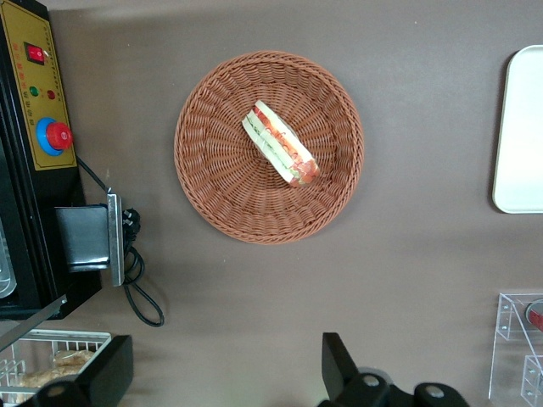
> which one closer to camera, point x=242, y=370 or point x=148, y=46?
point x=148, y=46
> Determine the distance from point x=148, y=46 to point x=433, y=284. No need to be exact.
~64cm
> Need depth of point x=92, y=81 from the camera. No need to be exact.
~55cm
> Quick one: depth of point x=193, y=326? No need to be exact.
~63cm
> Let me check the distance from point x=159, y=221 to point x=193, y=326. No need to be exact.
~21cm
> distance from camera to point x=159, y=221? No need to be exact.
~59cm
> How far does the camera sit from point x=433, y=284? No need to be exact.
~59cm
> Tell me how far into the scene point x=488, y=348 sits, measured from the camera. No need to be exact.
~61cm
